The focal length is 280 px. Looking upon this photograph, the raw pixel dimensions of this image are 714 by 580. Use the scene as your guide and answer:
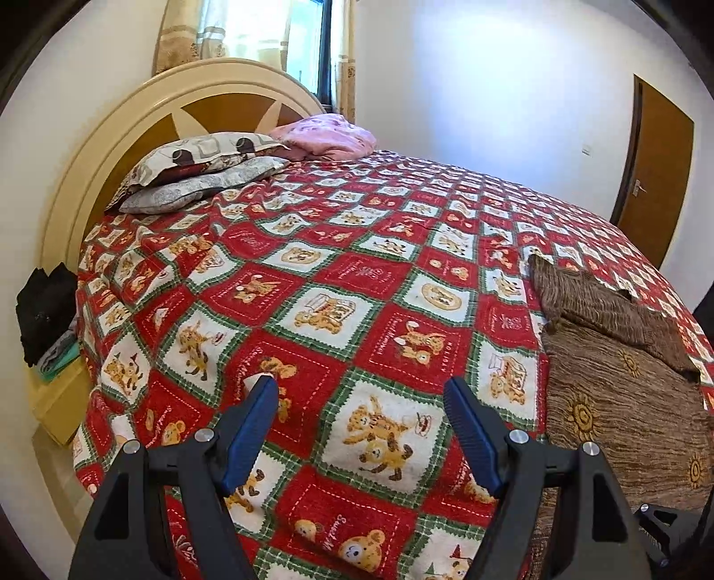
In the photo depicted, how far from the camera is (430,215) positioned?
0.466m

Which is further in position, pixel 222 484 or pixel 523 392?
pixel 523 392

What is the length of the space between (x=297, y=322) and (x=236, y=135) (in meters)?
0.686

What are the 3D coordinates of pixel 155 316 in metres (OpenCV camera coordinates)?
(-0.191, 0.011, 0.207)

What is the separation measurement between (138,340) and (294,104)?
1.195m

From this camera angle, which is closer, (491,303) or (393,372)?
(393,372)

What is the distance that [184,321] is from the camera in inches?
8.04

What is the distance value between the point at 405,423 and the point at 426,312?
0.114 meters

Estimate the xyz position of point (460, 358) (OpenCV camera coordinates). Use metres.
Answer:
(0.079, 0.041, 0.200)

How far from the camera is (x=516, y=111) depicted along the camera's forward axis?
3.741 ft

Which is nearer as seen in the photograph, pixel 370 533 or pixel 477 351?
pixel 370 533

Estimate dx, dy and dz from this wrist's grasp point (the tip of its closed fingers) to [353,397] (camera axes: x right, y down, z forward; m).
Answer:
(-0.003, 0.024, 0.036)

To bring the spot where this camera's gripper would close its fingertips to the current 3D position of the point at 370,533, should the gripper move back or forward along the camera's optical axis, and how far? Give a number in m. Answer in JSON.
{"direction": "back", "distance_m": 0.023}

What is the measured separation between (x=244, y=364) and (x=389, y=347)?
10.7cm

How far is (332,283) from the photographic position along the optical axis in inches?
10.45

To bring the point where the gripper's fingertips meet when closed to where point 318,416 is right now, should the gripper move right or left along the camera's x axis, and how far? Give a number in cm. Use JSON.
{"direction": "left", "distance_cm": 2.4}

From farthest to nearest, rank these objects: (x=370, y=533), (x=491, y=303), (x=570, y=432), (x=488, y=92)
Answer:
(x=488, y=92), (x=491, y=303), (x=570, y=432), (x=370, y=533)

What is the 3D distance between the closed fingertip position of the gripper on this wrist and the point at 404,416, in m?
0.051

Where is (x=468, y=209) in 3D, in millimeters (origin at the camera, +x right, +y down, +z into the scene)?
(233, -202, 524)

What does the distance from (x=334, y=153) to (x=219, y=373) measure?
2.959ft

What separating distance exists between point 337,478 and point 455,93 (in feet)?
5.981

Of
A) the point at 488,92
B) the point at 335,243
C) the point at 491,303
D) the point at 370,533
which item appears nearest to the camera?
the point at 370,533

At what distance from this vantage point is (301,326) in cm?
21.4

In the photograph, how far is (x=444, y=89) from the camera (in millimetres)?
1198

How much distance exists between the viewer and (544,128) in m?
1.133

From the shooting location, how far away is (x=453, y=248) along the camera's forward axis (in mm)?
361

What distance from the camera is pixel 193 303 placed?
220 millimetres
